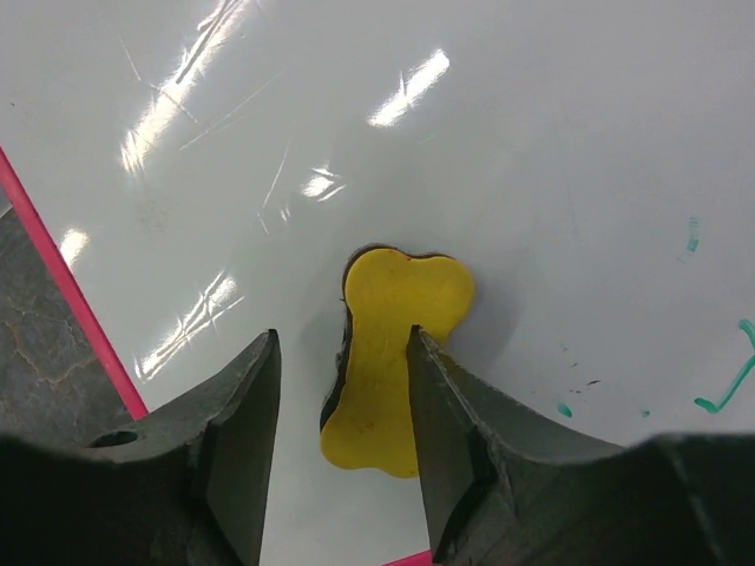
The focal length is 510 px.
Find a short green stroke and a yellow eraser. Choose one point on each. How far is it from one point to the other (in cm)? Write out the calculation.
Short green stroke: pixel (708, 406), depth ≈ 17.2 cm
Yellow eraser: pixel (406, 289), depth ≈ 15.2 cm
Difference in the image plane ≈ 11.2 cm
Depth difference = 17.2 - 15.2 = 2.0 cm
Straight-line distance = √(difference in the image plane² + depth difference²) = √(11.2² + 2.0²) = 11.4 cm
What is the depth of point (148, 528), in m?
0.056
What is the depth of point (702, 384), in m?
0.170
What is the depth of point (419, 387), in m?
0.122
